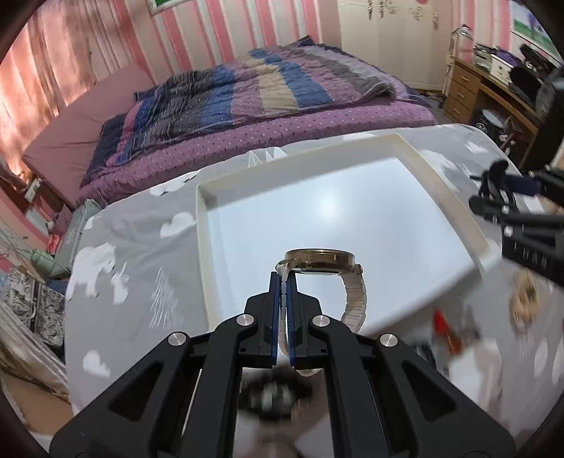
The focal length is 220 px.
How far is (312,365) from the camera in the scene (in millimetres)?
66

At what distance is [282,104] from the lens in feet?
3.01

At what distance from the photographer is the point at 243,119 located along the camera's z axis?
36.20 inches

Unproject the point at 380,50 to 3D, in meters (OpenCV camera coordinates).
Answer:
(1.055, -1.869, 1.601)

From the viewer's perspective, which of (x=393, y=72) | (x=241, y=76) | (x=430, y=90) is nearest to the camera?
(x=241, y=76)

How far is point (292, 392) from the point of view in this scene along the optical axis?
162 mm

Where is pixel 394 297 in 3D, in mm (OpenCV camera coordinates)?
(120, 78, 201)

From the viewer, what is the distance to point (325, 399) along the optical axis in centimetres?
15.4

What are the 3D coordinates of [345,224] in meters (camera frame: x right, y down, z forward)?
(0.077, 0.000, 0.259)

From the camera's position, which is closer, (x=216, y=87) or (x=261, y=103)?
(x=261, y=103)

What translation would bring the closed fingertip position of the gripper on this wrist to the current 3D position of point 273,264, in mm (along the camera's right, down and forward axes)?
(-9, 10, 112)

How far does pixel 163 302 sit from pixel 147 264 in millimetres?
68

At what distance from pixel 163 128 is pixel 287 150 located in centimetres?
97.9

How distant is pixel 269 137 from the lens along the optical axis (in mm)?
904

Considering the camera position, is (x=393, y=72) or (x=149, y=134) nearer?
(x=149, y=134)

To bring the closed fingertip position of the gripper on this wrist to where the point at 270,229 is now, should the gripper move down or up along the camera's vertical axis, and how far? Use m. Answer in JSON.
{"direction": "up", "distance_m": 0.029}

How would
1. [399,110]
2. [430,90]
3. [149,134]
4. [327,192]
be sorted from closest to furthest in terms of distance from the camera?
[327,192] → [399,110] → [149,134] → [430,90]

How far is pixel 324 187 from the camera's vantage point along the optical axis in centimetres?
29.6

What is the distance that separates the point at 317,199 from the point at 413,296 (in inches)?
6.77

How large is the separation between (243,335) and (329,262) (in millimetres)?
65

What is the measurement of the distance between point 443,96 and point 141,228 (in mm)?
3250

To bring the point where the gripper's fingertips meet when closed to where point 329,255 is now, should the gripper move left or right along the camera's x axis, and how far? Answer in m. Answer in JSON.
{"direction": "right", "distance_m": 0.027}

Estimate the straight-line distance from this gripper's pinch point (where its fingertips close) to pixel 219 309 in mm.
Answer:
122

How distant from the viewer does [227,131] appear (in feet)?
3.04

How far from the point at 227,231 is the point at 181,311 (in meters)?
0.12

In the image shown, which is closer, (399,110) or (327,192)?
(327,192)

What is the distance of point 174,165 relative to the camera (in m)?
0.91
